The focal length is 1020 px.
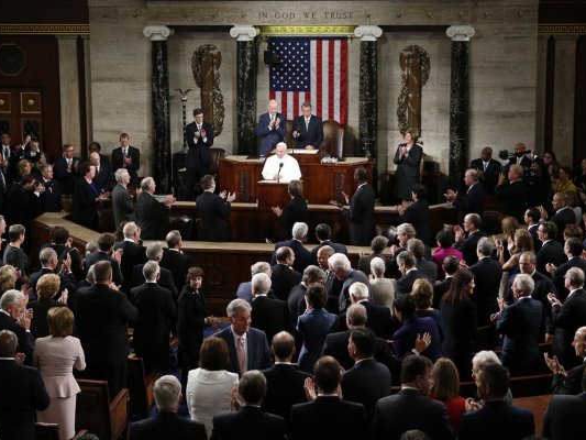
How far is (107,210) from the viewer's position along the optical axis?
1598cm

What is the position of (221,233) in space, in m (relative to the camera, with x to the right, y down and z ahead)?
(-1.02, 0.20, 14.50)

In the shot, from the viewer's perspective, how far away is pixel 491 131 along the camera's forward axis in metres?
19.5

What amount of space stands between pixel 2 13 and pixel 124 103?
336 centimetres

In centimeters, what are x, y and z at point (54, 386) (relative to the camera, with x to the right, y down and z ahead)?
(-192, 134, 817)

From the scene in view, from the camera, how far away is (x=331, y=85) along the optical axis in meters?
20.0

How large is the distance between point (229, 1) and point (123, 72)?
251 centimetres

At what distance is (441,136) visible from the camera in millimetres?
19931

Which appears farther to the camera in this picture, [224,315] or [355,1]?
[355,1]

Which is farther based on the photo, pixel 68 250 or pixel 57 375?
pixel 68 250

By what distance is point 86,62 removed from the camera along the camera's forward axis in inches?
814

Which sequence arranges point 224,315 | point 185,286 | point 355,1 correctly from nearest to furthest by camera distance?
point 185,286 → point 224,315 → point 355,1

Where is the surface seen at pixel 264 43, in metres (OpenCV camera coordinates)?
(-0.56, -3.44, 19.87)

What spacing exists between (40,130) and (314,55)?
5.97 metres

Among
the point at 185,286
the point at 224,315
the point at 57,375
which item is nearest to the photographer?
the point at 57,375

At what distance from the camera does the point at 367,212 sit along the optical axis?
14484 mm

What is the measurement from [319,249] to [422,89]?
9.59 metres

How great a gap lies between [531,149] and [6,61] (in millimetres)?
10768

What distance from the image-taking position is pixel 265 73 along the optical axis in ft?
66.0

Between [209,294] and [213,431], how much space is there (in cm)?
740

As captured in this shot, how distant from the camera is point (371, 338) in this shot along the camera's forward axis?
7399 millimetres

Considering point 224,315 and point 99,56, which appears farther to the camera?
point 99,56

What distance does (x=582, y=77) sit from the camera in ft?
65.3
